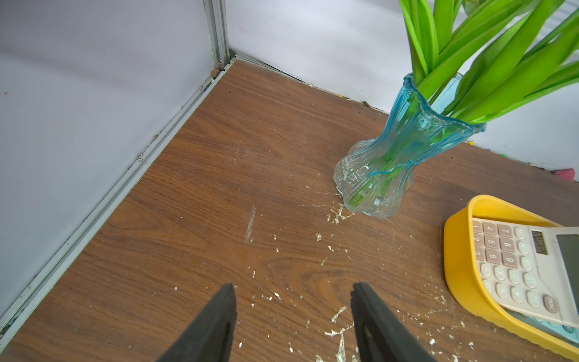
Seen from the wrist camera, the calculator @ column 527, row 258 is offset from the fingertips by 32.2 cm right.
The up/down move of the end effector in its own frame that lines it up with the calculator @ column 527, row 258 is 12.6 cm down.
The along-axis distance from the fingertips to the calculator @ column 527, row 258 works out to 13.7 cm.
